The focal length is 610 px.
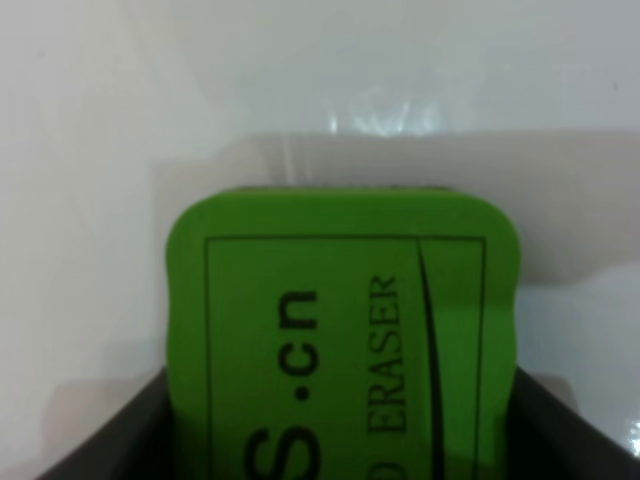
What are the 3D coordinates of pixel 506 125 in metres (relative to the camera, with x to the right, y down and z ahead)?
(0.036, -0.023, 0.120)

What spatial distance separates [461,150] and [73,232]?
3.19 inches

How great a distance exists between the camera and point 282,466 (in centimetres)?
9.9

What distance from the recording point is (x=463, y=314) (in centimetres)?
9.6

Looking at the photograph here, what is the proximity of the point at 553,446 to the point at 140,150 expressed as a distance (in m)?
0.091

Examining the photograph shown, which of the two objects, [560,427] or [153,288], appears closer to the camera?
[560,427]

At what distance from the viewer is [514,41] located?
0.117 meters

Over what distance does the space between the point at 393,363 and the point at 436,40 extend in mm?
62

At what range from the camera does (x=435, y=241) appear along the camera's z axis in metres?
0.094

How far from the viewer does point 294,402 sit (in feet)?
0.321

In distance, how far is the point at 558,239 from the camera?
124mm

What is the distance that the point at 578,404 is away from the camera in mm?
130

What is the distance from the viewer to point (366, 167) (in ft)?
0.401

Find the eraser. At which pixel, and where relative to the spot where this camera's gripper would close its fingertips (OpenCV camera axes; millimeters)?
(340, 341), offset (0, -14, -24)

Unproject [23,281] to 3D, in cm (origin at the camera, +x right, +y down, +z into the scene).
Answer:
(-6.3, 0.8, 12.9)

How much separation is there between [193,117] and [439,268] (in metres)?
0.059
